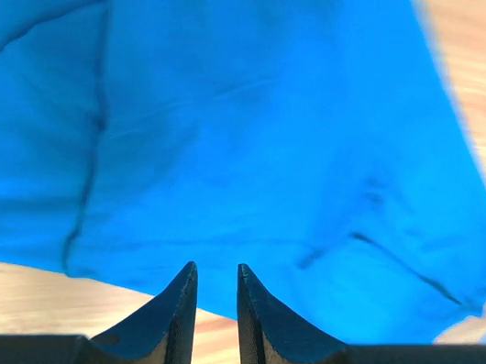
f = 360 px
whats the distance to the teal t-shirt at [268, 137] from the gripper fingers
88 mm
